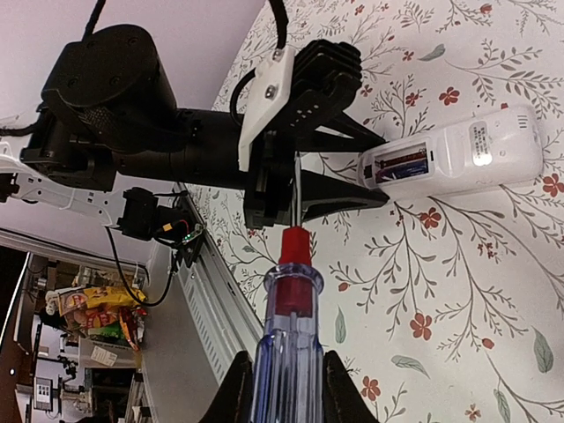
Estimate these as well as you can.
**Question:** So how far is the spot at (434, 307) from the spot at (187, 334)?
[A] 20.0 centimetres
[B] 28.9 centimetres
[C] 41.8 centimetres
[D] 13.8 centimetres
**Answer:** C

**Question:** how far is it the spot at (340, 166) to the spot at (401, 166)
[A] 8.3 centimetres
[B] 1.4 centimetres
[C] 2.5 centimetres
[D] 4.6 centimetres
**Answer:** A

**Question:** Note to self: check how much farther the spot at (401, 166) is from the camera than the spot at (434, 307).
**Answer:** 2.7 centimetres

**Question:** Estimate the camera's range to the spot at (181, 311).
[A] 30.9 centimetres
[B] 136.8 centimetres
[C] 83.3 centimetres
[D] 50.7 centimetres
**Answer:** D

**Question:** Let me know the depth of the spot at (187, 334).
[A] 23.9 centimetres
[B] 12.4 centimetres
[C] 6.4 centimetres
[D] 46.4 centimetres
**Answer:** D

